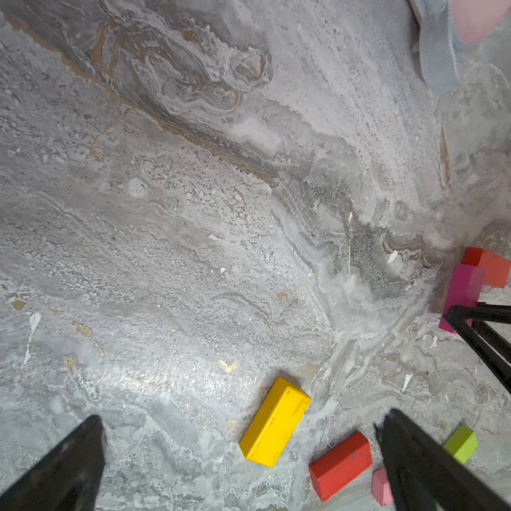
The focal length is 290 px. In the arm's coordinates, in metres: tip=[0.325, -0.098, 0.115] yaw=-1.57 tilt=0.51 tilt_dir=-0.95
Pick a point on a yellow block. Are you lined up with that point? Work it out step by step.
Yellow block: at (281, 412)
Spot straight below the gripper: (180, 317)
Offset right in the picture ≈ 0.069 m
Offset up in the picture ≈ -0.076 m
Picture right, in the arm's axes = (cos(yaw), sin(yaw)) = (cos(-1.57), sin(-1.57)) = (0.001, -1.000)
Picture up, in the arm's axes = (-sin(yaw), cos(yaw)) = (1.000, 0.001)
Move = offset right × picture right + offset up × picture up = 0.069 × (0.001, -1.000) + (-0.076) × (1.000, 0.001) = (-0.076, -0.069) m
New position = tip + move = (0.325, -0.098) + (-0.076, -0.069) = (0.249, -0.167) m
Distance to move = √((-0.076)² + (-0.069)²) = 0.103 m
Lined up (within 0.02 m)? 0.103 ≥ 0.02, so no
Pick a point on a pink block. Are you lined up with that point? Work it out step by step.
Pink block: at (468, 275)
Spot straight below the gripper: (180, 317)
Offset right in the picture ≈ 0.258 m
Offset up in the picture ≈ 0.008 m
Picture right, in the arm's axes = (cos(yaw), sin(yaw)) = (cos(-1.57), sin(-1.57)) = (0.001, -1.000)
Picture up, in the arm's axes = (-sin(yaw), cos(yaw)) = (1.000, 0.001)
Move = offset right × picture right + offset up × picture up = 0.258 × (0.001, -1.000) + 0.008 × (1.000, 0.001) = (0.008, -0.258) m
New position = tip + move = (0.325, -0.098) + (0.008, -0.258) = (0.333, -0.356) m
Distance to move = √(0.008² + (-0.258)²) = 0.258 m
Lined up (within 0.02 m)? 0.258 ≥ 0.02, so no
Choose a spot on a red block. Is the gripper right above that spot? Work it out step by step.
Red block: at (349, 460)
Spot straight below the gripper: (180, 317)
Offset right in the picture ≈ 0.144 m
Offset up in the picture ≈ -0.146 m
Picture right, in the arm's axes = (cos(yaw), sin(yaw)) = (cos(-1.57), sin(-1.57)) = (0.001, -1.000)
Picture up, in the arm's axes = (-sin(yaw), cos(yaw)) = (1.000, 0.001)
Move = offset right × picture right + offset up × picture up = 0.144 × (0.001, -1.000) + (-0.146) × (1.000, 0.001) = (-0.146, -0.144) m
New position = tip + move = (0.325, -0.098) + (-0.146, -0.144) = (0.179, -0.242) m
Distance to move = √((-0.146)² + (-0.144)²) = 0.205 m
Lined up (within 0.02 m)? 0.205 ≥ 0.02, so no
